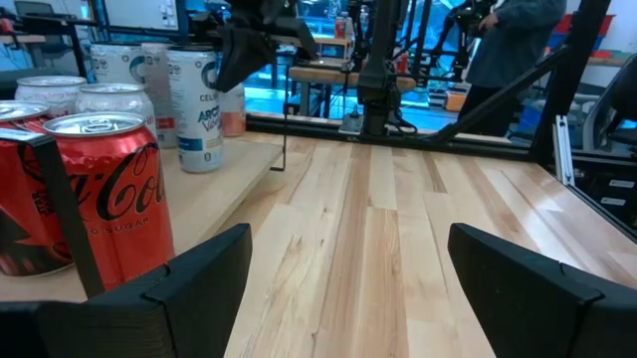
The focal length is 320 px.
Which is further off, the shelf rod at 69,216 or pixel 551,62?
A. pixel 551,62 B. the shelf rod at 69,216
A

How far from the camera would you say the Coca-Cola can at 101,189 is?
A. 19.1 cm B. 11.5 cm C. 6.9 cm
A

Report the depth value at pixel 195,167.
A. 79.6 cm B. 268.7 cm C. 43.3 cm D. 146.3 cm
C

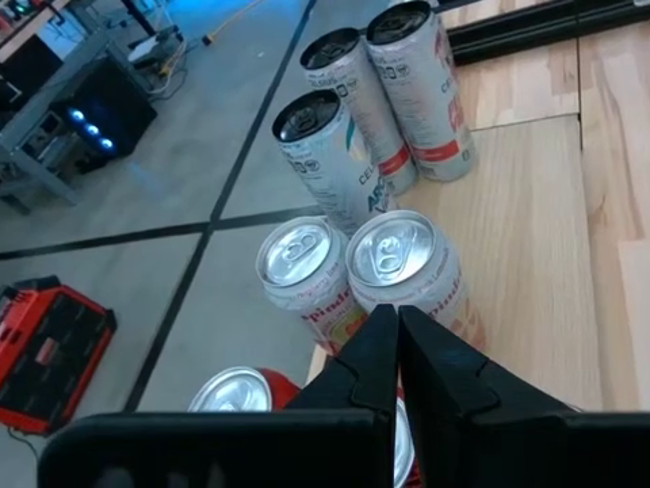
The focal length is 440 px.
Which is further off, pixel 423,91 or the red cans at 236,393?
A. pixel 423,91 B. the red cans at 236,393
A

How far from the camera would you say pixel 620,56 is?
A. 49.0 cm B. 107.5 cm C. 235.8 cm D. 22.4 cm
A

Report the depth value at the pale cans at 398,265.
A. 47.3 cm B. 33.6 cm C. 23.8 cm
C

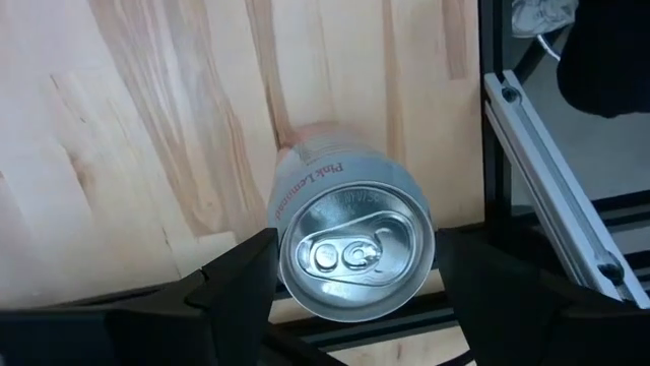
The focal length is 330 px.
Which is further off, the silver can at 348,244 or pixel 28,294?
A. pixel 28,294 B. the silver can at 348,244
A

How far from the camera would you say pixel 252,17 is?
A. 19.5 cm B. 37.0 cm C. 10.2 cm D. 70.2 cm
A

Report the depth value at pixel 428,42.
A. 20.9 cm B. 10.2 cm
A

